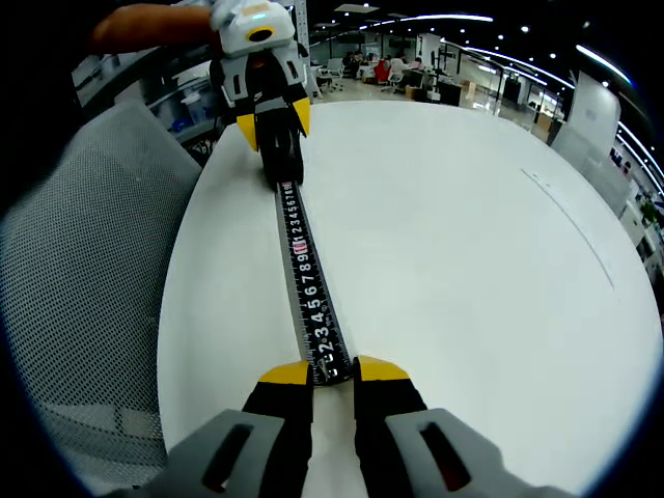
Operator: Less than 0.16 m from the camera: is that where the case at (281, 156) is? (yes/no)
Robot: no
Operator: The blade at (302, 260) is how far from the camera (metres)?
Robot: Somewhere near 0.167 m.
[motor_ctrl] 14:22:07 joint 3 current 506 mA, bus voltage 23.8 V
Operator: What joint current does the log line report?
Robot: 506 mA
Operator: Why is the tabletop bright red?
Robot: It isn't red; the tabletop is white.
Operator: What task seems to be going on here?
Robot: A tape measure is being pulled out using two grippers.
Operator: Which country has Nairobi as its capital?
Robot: Kenya
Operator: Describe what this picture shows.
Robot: Your yellow-tipped gripper is at the end of a black tape with white numbers, while another gripper holds its black case over a white table in an office.
